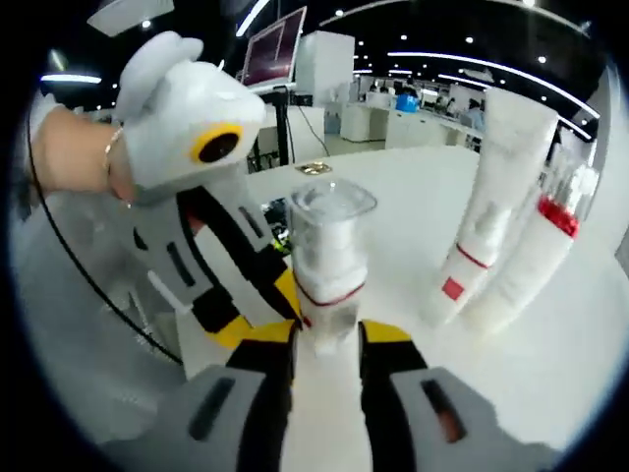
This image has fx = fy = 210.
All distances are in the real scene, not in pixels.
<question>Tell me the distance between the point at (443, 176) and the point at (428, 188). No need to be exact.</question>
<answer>Around 0.1 m</answer>
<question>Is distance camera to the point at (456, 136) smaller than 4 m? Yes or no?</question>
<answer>Yes</answer>
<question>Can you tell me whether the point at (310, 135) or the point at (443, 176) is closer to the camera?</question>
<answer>The point at (443, 176)</answer>
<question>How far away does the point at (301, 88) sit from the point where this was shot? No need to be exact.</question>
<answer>Around 3.8 m</answer>
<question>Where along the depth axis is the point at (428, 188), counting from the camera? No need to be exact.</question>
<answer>Around 0.4 m</answer>
